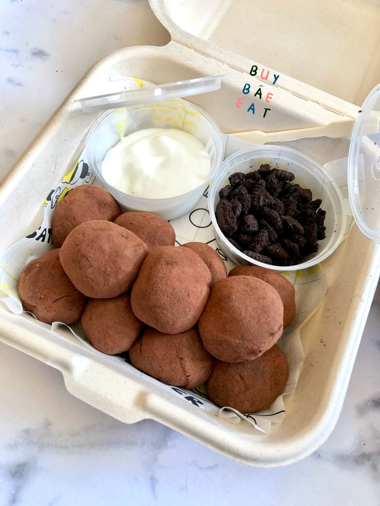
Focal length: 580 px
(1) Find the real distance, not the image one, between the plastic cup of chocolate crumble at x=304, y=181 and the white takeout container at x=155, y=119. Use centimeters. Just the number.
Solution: 9.4
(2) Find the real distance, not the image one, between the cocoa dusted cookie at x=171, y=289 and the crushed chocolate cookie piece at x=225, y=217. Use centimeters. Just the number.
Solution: 7.4
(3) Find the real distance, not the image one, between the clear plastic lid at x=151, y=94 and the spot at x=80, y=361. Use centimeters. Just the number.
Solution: 13.7
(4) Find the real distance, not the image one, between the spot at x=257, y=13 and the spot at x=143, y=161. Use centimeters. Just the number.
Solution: 16.0
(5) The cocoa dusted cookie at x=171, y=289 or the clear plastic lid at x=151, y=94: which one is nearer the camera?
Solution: cocoa dusted cookie
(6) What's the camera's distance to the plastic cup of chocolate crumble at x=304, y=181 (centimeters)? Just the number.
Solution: 33.4
